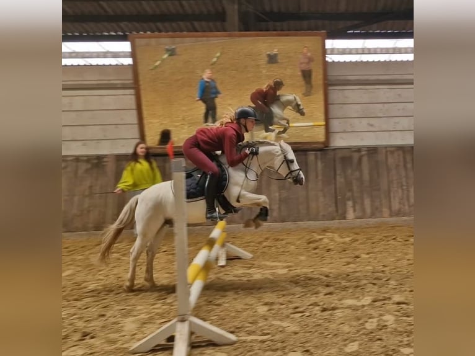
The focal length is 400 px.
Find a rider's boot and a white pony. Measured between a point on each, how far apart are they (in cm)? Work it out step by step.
Rider's boot: pixel (212, 198), depth ≈ 374.5 cm
White pony: pixel (164, 204), depth ≈ 359.9 cm
Gap across the image ≈ 41.8 cm
Depth gap = 374.5 − 359.9 = 14.6 cm
Distance = √(gap across the image² + depth gap²) = √(41.8² + 14.6²) = 44.3 cm
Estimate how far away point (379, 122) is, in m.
3.692
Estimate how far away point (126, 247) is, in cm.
350.5
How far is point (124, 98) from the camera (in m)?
3.374
